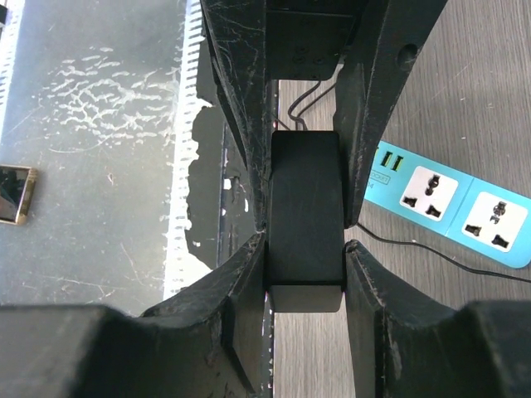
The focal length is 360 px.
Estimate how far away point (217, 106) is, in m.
0.393
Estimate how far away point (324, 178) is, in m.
0.145
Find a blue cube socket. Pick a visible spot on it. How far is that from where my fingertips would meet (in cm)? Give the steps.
Where the fingertips would meet: at (306, 247), depth ≈ 14.9 cm
Blue cube socket: at (489, 219), depth ≈ 25.1 cm
Ahead = object depth − fingertip depth = 25.1 − 14.9 = 10.2 cm
Right of the fingertips ≈ 12.7 cm
Down from the fingertips ≈ -0.7 cm
Distance = √(ahead² + right² + down²) = √(10.2² + 12.7² + (-0.7)²) = 16.3 cm
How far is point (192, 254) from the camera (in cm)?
37.1
